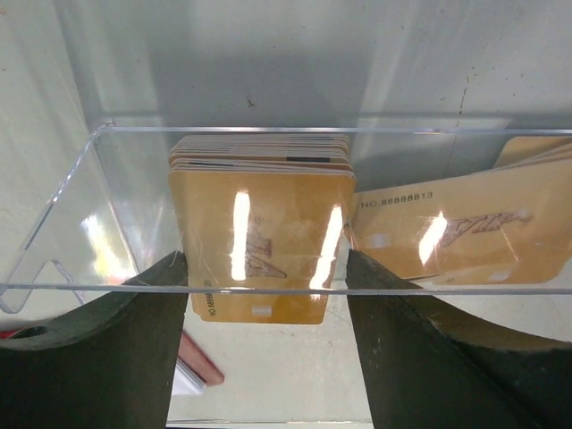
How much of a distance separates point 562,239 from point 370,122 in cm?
10.0

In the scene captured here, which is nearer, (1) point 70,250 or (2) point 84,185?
(2) point 84,185

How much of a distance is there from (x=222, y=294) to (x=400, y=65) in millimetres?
102

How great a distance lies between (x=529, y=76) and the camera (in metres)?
0.116

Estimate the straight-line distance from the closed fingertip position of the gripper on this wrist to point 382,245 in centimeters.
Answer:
4.8

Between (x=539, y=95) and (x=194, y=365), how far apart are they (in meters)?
0.232

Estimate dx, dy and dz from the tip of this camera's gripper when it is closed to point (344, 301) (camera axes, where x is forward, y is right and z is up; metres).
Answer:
(0.055, 0.038, -0.028)

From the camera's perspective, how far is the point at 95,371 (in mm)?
68

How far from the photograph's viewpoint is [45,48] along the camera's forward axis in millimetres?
104

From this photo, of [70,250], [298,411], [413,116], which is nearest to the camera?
[413,116]

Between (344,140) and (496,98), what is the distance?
4.8 centimetres

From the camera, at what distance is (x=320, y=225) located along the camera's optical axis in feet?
0.407

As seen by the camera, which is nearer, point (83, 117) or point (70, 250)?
point (83, 117)

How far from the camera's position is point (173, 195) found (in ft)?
0.382

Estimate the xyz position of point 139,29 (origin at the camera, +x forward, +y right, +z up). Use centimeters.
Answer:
(10.2, -4.0, 5.0)

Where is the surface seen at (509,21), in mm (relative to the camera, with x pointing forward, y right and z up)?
(105, 60, 52)

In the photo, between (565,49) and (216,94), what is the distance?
10.0cm

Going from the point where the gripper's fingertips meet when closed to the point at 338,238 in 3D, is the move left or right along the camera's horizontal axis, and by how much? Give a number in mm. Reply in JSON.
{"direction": "right", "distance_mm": 25}

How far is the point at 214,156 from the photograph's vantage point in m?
0.112

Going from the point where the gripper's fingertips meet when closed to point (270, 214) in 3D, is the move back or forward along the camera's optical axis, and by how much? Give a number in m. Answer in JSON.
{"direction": "back", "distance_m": 0.029}

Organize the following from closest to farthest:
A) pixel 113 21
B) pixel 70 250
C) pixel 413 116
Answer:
pixel 113 21 → pixel 413 116 → pixel 70 250

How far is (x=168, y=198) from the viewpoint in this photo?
0.477ft

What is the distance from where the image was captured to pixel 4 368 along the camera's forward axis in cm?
4.5

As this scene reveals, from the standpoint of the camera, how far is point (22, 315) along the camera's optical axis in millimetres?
204

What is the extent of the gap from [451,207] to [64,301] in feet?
0.626

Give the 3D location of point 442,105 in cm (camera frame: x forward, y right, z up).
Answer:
(12.2, 4.9, 3.4)
